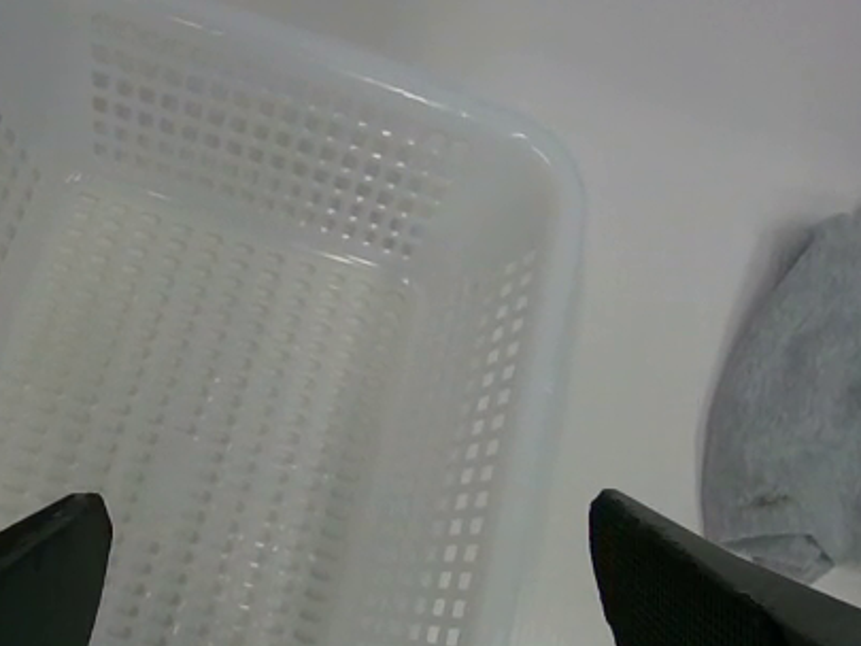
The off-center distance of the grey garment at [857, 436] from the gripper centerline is 0.268 meters right.
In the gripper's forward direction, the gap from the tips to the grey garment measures 0.184 meters.
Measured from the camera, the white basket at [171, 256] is 0.406 meters away.
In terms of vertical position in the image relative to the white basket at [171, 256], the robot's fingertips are further down.
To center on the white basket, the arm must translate left.
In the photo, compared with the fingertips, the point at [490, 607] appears lower.
